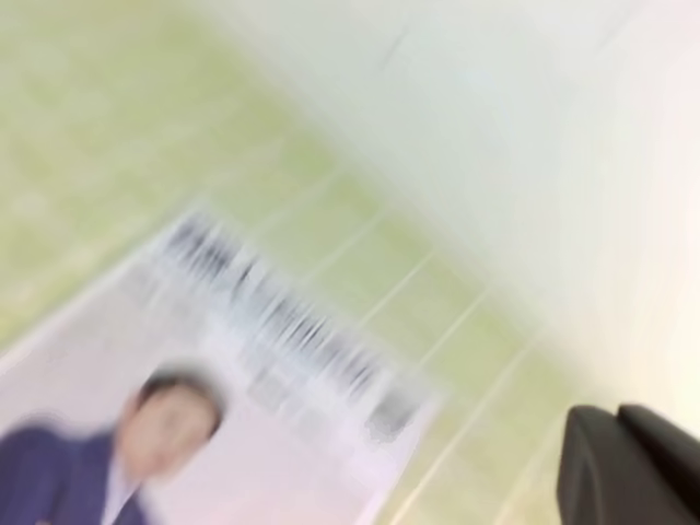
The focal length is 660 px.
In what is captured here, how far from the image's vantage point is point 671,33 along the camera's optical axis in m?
0.334

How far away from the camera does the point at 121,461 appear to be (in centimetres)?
34.1

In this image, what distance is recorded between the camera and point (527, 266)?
467 millimetres

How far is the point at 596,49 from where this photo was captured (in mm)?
362

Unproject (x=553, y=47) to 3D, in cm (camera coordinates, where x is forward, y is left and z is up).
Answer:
(37.6, -12.1, 13.1)

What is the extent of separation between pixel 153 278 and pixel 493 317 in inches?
9.53

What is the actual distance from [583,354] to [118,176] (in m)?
0.341

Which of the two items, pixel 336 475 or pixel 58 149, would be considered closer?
pixel 336 475

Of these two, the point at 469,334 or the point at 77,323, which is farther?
the point at 469,334

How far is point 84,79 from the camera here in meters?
0.466

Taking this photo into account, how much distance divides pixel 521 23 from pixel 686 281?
0.181 m

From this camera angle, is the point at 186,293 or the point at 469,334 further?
the point at 469,334

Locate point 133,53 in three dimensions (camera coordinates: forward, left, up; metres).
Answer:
(0.496, 0.151, 0.169)

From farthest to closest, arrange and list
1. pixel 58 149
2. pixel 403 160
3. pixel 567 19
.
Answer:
pixel 403 160, pixel 58 149, pixel 567 19

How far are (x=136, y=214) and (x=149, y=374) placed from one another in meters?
0.110

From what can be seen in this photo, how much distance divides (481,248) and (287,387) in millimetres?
182

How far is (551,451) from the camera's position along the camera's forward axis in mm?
442

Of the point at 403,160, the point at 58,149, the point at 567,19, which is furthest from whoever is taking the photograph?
the point at 403,160

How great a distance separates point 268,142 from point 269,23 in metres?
0.089

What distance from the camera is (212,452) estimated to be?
1.183ft

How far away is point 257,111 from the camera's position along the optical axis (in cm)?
51.2

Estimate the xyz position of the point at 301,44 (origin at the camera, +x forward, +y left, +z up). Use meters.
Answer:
(0.492, 0.027, 0.175)

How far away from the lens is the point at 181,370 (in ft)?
1.242
